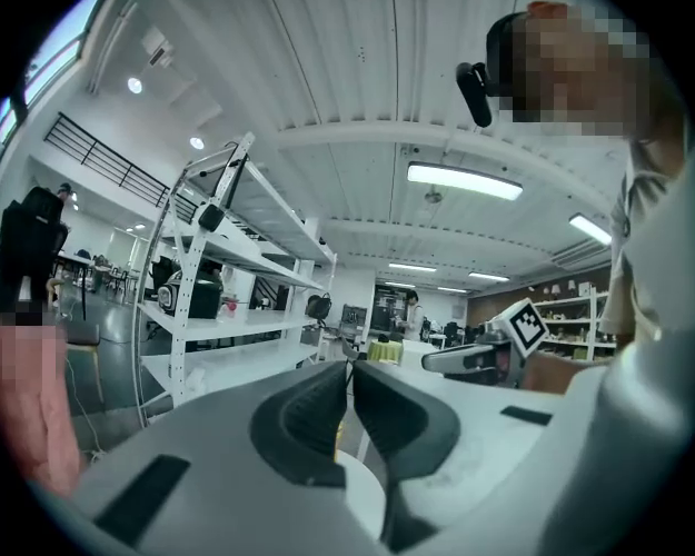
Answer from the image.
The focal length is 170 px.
Prompt: How far do you reckon the surface at (215, 317) is from the surface at (277, 174)? Roughly is fine. Spell it out.
Response: one hundred seventy-seven centimetres

Prompt: closer to camera: the surface at (379, 251) or the surface at (277, 174)?
Response: the surface at (277, 174)

Prompt: What's the distance from my viewpoint to the surface at (391, 200)? Roughly is fine. Spell it out.
Response: two hundred thirty-six centimetres

Prompt: The surface at (390, 280) — depth? Roughly is fine. Spell it out.
Response: five hundred eighty-one centimetres

Prompt: What is the distance between the surface at (379, 251) and the surface at (391, 200), measured point to point? Roughly is fine. Spell it out.
Response: two hundred twenty-five centimetres

Prompt: how far away is the surface at (390, 280) from the surface at (395, 224)
Roughly is fine. Spell it out.
Response: three hundred ten centimetres

Prompt: How far from the camera would you say the surface at (395, 224) is? Roughly is fine. Spell it out.
Response: two hundred ninety-nine centimetres

Prompt: the depth at the surface at (276, 159)? Roughly is fine. Spell it out.
Response: one hundred fifty-two centimetres

